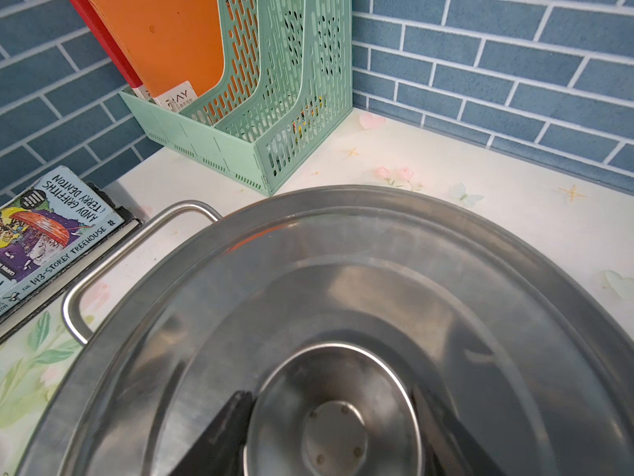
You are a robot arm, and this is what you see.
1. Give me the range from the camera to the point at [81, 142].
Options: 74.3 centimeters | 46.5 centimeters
46.5 centimeters
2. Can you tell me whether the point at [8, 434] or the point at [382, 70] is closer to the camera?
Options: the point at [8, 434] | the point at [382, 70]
the point at [8, 434]
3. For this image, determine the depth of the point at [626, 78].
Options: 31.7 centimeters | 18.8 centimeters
31.7 centimeters
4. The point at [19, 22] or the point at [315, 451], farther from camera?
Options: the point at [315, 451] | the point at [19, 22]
the point at [19, 22]
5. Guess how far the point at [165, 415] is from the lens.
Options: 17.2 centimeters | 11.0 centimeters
11.0 centimeters
